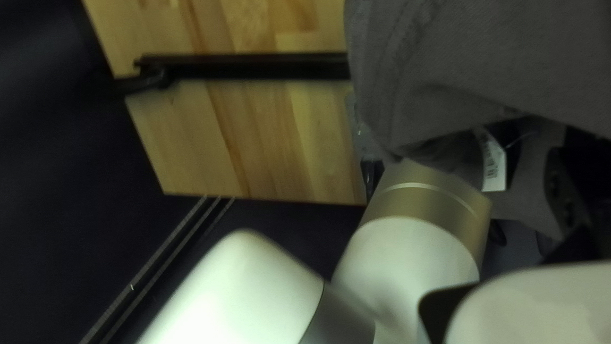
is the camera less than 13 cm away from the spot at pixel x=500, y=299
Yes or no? Yes.
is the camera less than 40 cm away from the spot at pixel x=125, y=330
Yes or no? No.
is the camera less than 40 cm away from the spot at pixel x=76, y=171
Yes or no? No.
